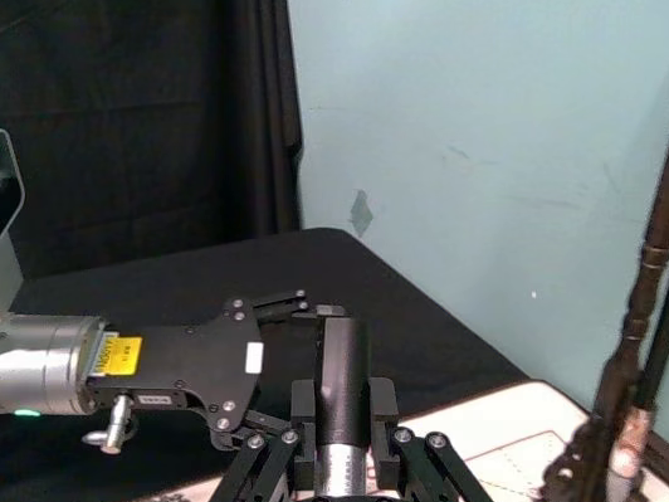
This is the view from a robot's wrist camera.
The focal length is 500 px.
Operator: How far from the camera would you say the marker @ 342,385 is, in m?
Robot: Around 0.160 m.
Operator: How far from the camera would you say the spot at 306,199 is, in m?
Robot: Around 0.896 m.
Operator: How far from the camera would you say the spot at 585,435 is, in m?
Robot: Around 0.288 m.
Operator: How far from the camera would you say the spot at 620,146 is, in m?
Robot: Around 0.361 m.
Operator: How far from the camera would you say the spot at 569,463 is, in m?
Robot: Around 0.293 m.
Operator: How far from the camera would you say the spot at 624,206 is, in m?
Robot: Around 0.369 m.
